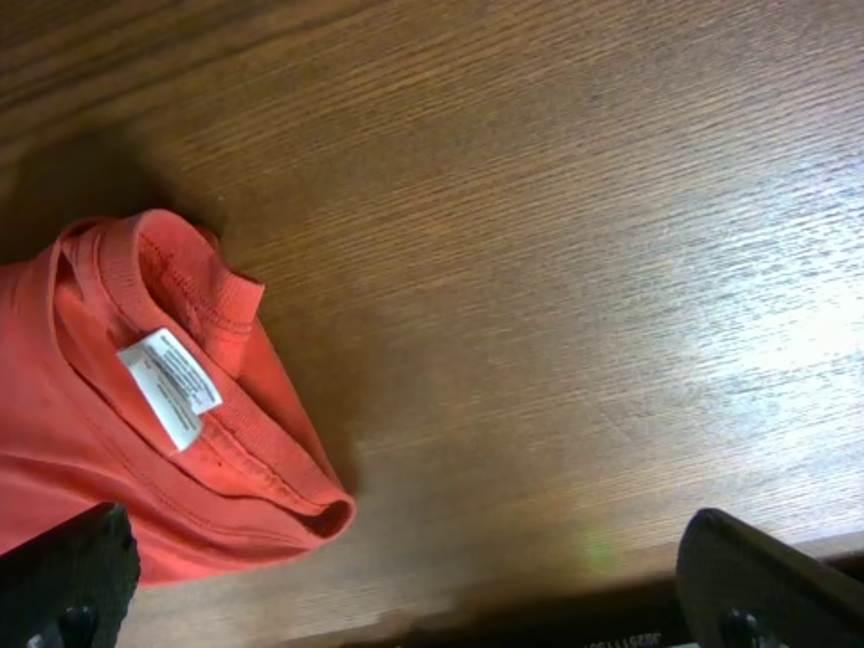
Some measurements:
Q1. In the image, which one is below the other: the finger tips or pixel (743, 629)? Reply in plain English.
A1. Pixel (743, 629) appears below the finger tips in the image.

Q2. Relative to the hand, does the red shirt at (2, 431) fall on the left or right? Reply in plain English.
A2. The red shirt lies to the gripper's left.

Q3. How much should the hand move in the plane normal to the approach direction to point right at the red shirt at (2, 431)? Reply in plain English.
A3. To line the gripper up with the red shirt at (2, 431) in its own frame, it should move 16.3 cm to the left and 6.5 cm down.

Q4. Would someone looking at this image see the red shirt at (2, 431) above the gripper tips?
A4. Yes.

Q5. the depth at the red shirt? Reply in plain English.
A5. The red shirt has a depth from the camera of 23.2 cm.

